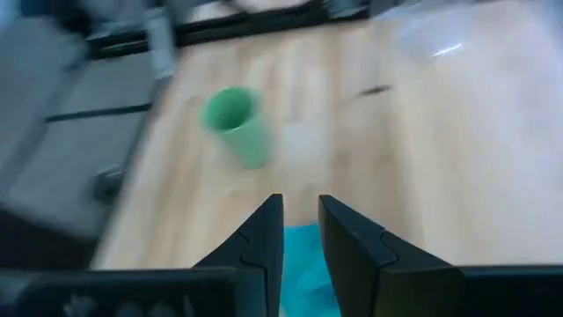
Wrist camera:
<question>What's the green cup's width?
A. 3.0 cm
B. 28.2 cm
C. 13.4 cm
D. 6.4 cm</question>
<answer>D. 6.4 cm</answer>
<question>Depth of the green cup from the viewer?
A. 45.6 cm
B. 89.4 cm
C. 23.2 cm</question>
<answer>A. 45.6 cm</answer>
<question>Can you estimate how far the green cup at (231, 118) is from the teal cloth at (308, 291)?
A. 8.4 cm
B. 4.7 cm
C. 15.2 cm
D. 27.5 cm</question>
<answer>D. 27.5 cm</answer>
